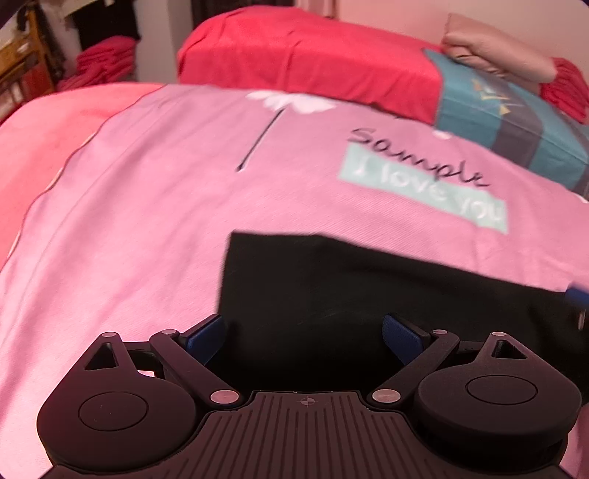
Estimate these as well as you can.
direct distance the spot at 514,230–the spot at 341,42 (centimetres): 74
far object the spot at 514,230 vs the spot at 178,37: spot at 178,37
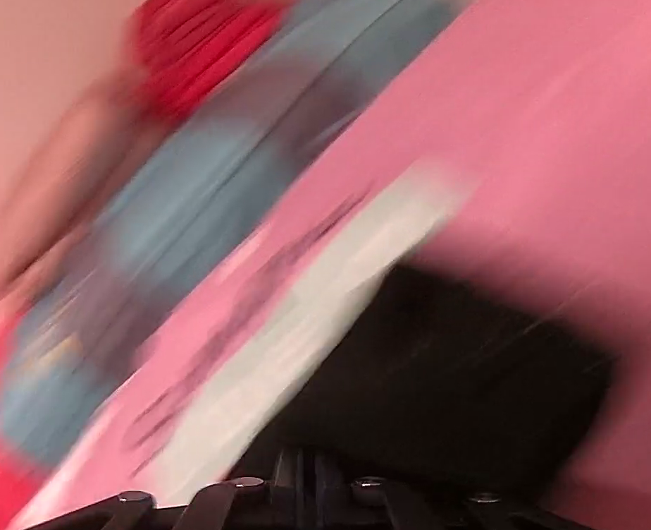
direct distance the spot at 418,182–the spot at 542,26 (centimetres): 12
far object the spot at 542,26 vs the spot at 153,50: spot at 153,50
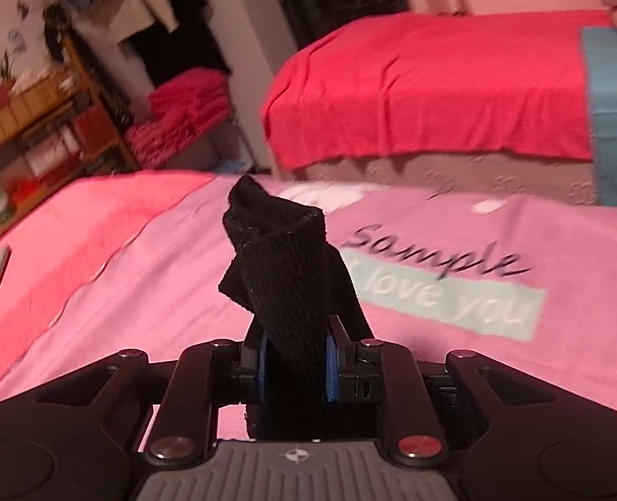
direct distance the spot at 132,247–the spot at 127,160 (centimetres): 141
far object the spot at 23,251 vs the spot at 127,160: spot at 127,160
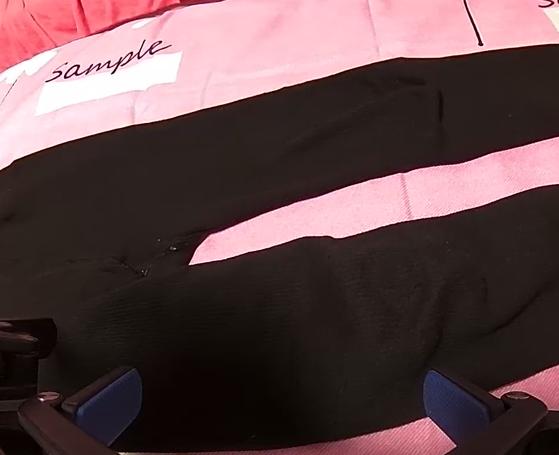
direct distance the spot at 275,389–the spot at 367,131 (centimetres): 21
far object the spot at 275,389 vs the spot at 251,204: spot at 251,204
